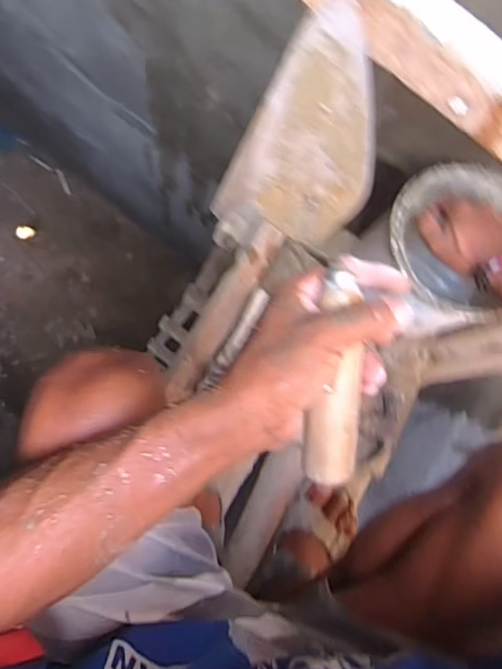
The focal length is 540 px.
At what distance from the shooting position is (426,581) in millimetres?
434

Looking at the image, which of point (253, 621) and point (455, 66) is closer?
point (455, 66)

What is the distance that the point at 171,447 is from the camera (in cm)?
28.9

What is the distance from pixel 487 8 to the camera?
44.0 centimetres

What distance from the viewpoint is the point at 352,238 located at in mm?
805

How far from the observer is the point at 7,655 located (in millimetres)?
317

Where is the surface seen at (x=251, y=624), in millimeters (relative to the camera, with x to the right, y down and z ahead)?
(0, 277, 534)

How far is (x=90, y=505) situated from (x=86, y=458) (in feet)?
0.081

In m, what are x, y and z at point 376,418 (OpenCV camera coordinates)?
(0.171, 0.112, 0.742)

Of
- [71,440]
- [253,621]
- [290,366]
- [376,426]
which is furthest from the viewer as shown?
[376,426]

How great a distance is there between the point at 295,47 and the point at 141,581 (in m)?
0.361

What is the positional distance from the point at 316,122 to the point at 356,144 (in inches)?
1.38

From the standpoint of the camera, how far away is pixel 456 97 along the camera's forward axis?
0.422 meters

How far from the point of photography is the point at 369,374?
1.084ft

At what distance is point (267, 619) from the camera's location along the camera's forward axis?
0.540m

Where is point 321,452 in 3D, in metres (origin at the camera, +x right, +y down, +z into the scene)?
(0.043, 0.072, 0.335)

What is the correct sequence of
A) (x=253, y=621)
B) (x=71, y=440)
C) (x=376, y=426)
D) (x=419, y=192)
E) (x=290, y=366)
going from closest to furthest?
(x=290, y=366), (x=71, y=440), (x=253, y=621), (x=419, y=192), (x=376, y=426)

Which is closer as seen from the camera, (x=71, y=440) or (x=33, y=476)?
(x=33, y=476)

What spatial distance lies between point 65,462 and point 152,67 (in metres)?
0.990

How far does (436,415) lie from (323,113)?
1.295 meters

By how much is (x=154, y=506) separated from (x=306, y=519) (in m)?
0.452

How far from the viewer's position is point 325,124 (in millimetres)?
319

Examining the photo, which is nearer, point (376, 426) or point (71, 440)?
point (71, 440)
